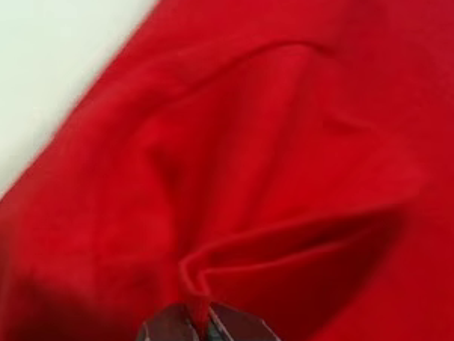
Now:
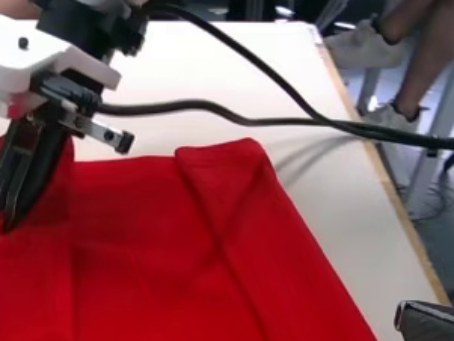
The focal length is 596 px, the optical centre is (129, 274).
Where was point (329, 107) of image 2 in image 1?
out of view
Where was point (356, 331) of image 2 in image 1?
out of view
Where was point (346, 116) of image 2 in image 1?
out of view
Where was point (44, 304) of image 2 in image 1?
out of view
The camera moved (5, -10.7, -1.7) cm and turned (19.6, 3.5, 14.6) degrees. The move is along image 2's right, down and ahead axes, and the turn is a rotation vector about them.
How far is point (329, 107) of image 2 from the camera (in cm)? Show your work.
Same point in image 1: out of view, so can't triangulate
Estimated depth: about 49.4 cm
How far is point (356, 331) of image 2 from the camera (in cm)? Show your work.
Same point in image 1: out of view, so can't triangulate
Estimated depth: about 30.3 cm
